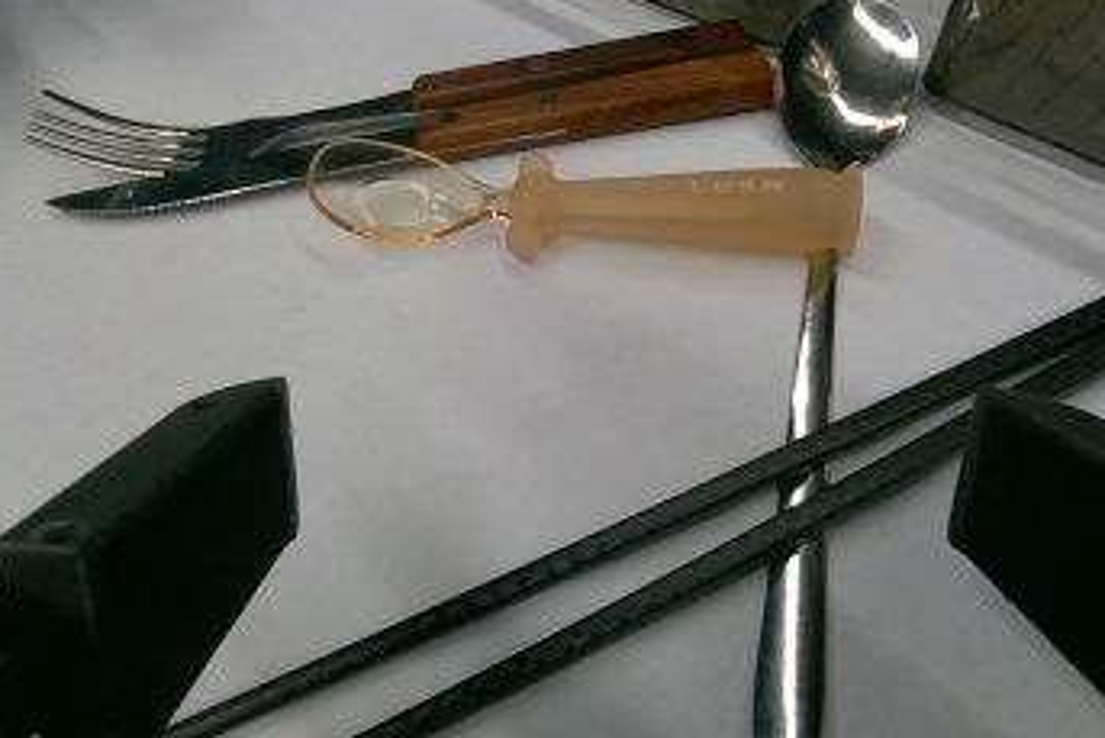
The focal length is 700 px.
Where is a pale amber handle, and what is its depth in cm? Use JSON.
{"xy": [765, 211], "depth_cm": 15.0}
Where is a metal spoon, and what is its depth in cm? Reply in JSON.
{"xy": [852, 53], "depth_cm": 17.5}
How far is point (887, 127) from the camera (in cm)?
17.2
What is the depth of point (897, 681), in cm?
10.8
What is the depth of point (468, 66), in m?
0.219
